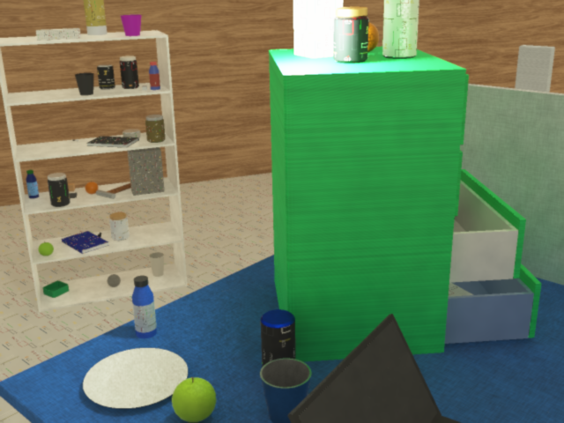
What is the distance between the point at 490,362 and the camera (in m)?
1.300

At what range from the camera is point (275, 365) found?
1165mm

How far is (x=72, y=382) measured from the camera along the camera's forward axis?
4.151ft

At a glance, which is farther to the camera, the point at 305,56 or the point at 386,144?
the point at 305,56

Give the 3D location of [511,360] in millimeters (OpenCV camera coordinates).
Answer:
(458, 298, 1305)

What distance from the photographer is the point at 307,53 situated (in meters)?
1.322

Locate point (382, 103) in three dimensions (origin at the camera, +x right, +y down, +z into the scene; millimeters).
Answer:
(177, -189, 1145)

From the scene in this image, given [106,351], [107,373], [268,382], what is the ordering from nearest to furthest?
[268,382]
[107,373]
[106,351]

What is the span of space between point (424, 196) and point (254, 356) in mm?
472

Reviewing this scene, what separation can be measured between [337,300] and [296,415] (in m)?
0.413

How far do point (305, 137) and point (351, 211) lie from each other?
167 mm

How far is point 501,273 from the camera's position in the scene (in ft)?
4.279

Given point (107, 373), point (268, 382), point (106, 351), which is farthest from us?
point (106, 351)

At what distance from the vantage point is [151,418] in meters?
1.159

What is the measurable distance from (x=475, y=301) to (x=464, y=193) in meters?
0.312

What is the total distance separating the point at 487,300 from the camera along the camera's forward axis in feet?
4.339

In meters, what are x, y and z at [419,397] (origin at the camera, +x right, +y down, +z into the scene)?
(0.233, 0.313, 1.104)

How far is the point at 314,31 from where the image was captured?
1293mm

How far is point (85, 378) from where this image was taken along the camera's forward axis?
125.1cm

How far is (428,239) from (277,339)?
0.344 meters

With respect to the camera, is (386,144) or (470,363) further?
(470,363)

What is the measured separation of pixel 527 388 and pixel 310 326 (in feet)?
1.377
